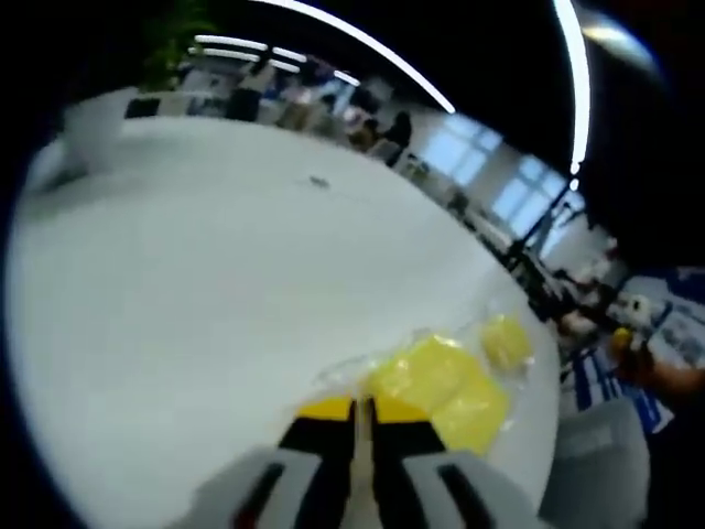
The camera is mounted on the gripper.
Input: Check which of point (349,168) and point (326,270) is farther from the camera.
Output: point (349,168)
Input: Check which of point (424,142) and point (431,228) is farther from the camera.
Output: point (424,142)
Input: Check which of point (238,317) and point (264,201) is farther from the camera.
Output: point (264,201)
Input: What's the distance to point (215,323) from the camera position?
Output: 127mm
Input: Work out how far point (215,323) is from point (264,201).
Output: 193mm
